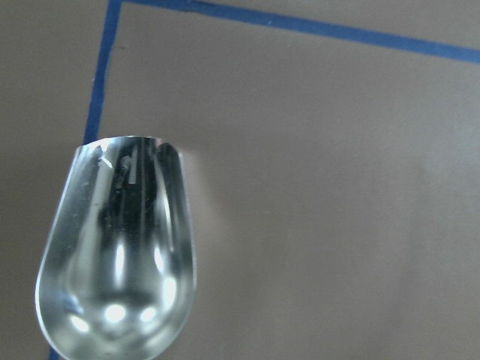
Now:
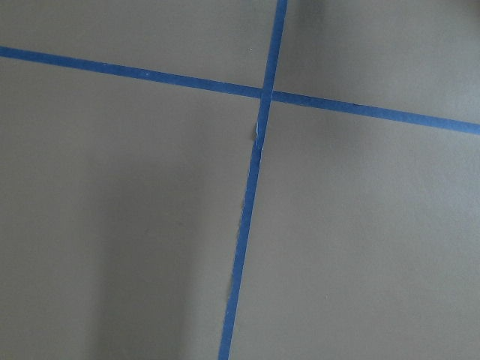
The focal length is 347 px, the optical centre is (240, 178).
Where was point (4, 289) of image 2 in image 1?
[306, 335]
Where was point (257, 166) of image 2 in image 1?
out of view
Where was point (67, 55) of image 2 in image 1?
[385, 35]
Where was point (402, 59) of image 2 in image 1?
out of view
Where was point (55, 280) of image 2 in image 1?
[371, 323]
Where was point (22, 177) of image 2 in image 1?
[329, 193]
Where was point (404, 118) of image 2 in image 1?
out of view
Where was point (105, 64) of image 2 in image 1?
[432, 47]
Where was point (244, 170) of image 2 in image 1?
out of view
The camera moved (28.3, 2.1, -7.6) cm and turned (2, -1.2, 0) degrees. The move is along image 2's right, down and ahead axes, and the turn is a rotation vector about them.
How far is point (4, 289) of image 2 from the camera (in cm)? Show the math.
Same point in image 1: (306, 335)
Lens distortion: small
Without the rotation = (306, 335) rotated by (-2, 1.2, 0) degrees = (315, 351)
Disparity in x = 315 - 4 = 311 px
Pixels from centre = 315 - 240 = 75 px
Depth = (focal length × move right - pixels from centre × move ahead) / disparity = (347 × 28.3 - 75 × (-7.6)) / 311 = (9820.1 - (-570)) / 311 = 10390.1 / 311 = 33.4 cm
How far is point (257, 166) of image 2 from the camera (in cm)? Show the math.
Same point in image 1: out of view, so can't triangulate
Estimated depth ≈ 33.9 cm
